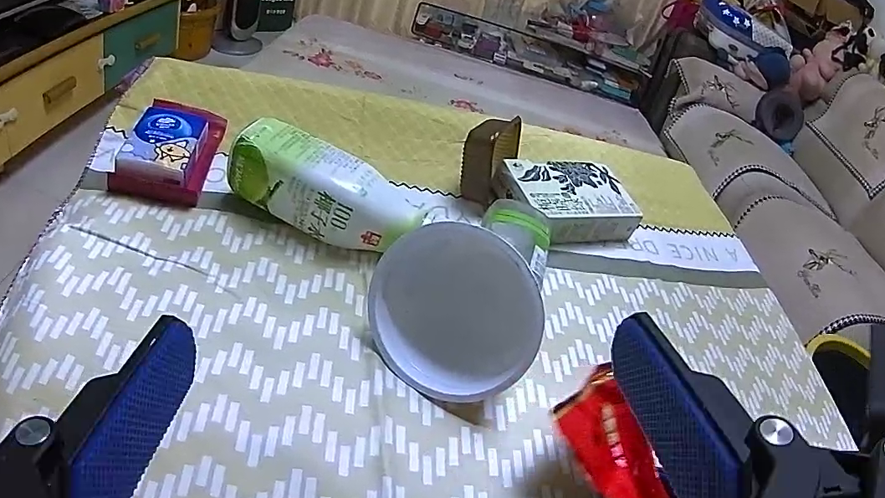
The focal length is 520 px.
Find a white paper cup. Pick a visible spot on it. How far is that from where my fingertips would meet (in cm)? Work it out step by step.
Where the fingertips would meet: at (396, 316), depth ≈ 13.1 cm
White paper cup: at (455, 311), depth ≈ 26.5 cm
Forward = object depth - fingertip depth = 26.5 - 13.1 = 13.4 cm
Right of the fingertips ≈ 3.1 cm
Down from the fingertips ≈ 3.3 cm
Total distance = √(forward² + right² + down²) = √(13.4² + 3.1² + 3.3²) = 14.1 cm
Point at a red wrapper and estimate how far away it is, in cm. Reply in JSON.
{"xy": [595, 421], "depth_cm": 20.8}
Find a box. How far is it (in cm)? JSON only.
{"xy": [580, 198], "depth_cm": 41.3}
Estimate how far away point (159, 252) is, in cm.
29.8
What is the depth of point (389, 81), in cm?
202.7
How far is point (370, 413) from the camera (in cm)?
24.4
